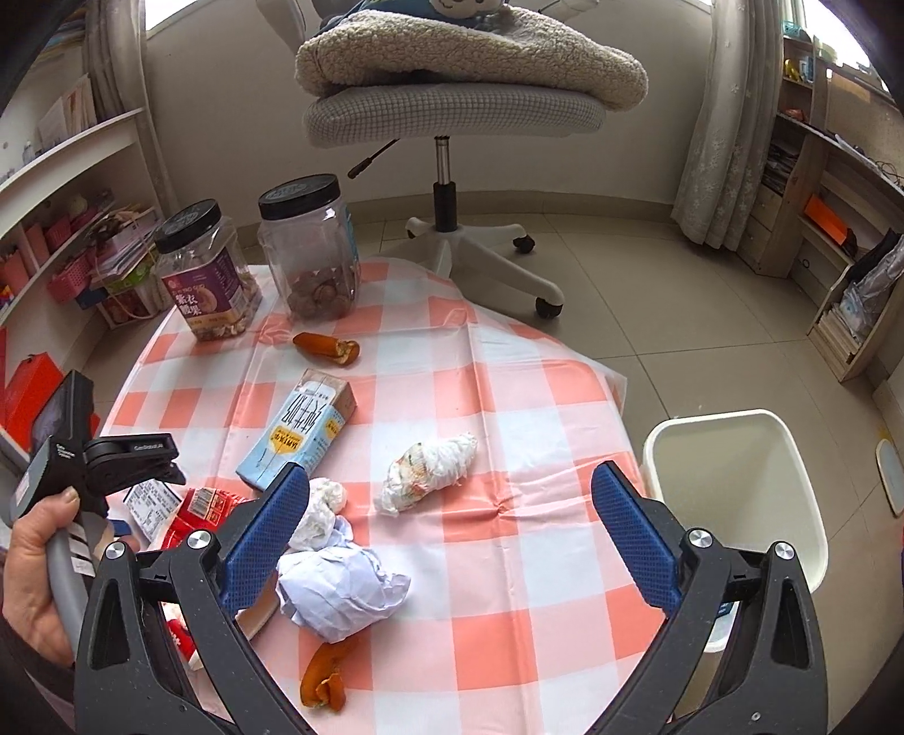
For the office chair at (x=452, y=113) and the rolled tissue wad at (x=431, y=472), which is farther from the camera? The office chair.
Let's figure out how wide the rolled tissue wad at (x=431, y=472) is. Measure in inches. About 1.5 inches.
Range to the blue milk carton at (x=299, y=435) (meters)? About 0.260 meters.
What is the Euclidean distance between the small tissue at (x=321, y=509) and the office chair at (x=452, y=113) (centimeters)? About 44.3 centimeters.
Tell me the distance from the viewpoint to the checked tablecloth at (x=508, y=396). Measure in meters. About 0.318 meters.
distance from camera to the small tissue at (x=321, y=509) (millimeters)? About 205 millimeters.
